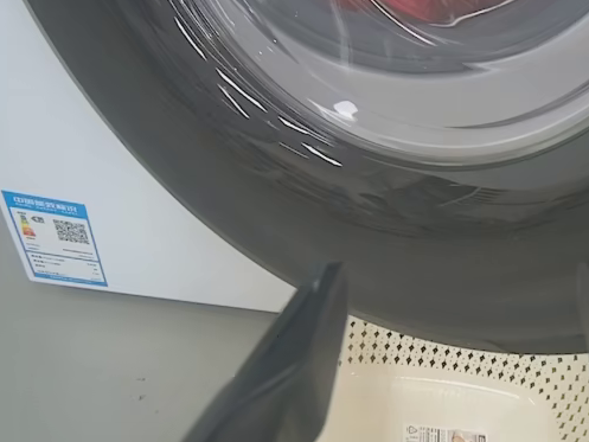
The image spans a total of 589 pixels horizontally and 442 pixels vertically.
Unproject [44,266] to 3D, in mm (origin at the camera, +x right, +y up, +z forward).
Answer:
(-225, -43, 617)

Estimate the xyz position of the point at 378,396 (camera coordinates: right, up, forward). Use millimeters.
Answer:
(82, -174, 567)

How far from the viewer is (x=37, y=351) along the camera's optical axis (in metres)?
0.610

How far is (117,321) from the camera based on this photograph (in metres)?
0.635

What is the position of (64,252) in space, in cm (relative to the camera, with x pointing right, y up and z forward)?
(-20.2, -3.0, 59.9)

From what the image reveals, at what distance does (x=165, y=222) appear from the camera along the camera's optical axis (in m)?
0.545

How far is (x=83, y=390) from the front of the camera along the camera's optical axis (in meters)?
0.580

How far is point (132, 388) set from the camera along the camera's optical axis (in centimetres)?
58.1

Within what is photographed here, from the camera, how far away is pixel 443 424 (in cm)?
54.1

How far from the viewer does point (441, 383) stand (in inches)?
22.59

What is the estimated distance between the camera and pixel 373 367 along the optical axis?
0.583 m

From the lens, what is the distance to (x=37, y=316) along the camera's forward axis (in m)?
0.639
